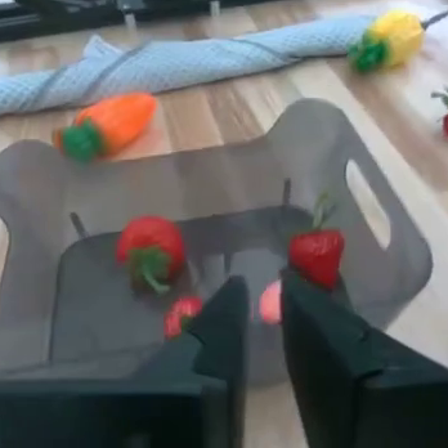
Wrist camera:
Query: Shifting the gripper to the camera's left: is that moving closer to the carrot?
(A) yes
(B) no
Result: A
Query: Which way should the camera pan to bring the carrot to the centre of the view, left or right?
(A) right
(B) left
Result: B
